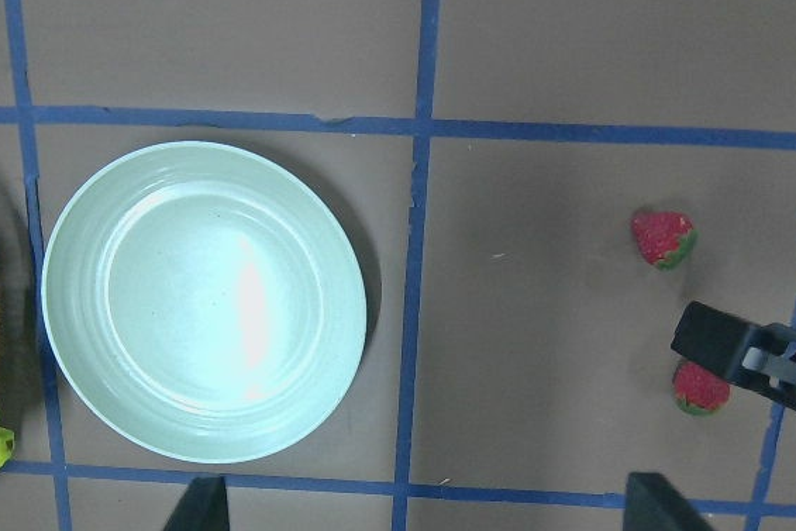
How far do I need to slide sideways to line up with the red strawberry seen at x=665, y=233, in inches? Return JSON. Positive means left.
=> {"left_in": -5.6}
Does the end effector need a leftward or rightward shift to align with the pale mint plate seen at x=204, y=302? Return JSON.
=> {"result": "left"}
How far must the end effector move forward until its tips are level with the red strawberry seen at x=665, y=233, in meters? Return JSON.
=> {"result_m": 0.225}
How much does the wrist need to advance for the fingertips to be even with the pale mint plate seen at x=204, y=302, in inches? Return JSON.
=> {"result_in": 10.0}
